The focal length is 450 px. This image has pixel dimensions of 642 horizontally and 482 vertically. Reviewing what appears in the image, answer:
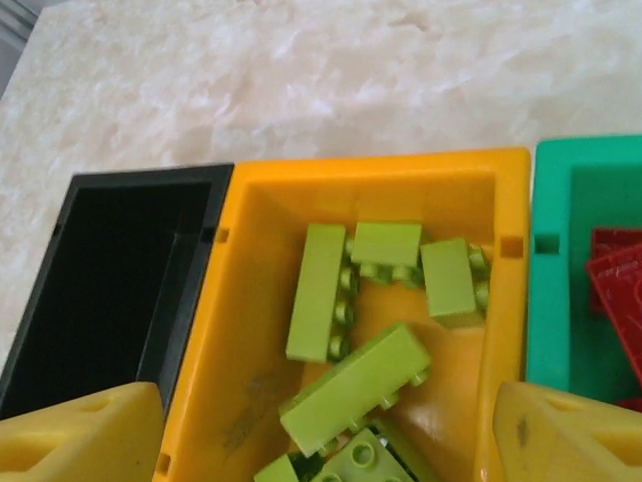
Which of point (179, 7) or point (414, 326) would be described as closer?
point (414, 326)

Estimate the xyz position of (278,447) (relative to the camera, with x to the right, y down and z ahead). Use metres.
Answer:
(-0.021, 0.099, 0.216)

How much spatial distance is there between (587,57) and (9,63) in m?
0.66

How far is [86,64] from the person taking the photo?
463 mm

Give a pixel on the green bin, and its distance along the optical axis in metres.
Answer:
(554,299), 0.123 metres

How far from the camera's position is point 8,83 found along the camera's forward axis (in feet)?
1.89

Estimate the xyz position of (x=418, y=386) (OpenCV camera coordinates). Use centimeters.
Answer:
(4.5, 6.7, 20.7)

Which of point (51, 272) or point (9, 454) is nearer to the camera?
point (9, 454)

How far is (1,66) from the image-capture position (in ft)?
1.87

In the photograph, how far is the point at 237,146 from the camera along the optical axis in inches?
12.52

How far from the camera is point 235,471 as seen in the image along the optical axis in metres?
0.19

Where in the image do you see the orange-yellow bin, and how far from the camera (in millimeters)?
[463,179], 151 millimeters

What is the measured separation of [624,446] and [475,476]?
60 millimetres

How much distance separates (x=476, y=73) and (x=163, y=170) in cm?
17.6

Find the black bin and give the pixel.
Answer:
(109, 288)

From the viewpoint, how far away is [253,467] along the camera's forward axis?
200 mm

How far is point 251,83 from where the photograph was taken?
33.2 cm

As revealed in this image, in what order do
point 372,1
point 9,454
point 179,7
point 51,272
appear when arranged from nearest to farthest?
point 9,454 → point 51,272 → point 372,1 → point 179,7

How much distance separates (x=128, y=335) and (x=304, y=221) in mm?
148

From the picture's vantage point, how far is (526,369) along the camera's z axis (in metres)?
0.13
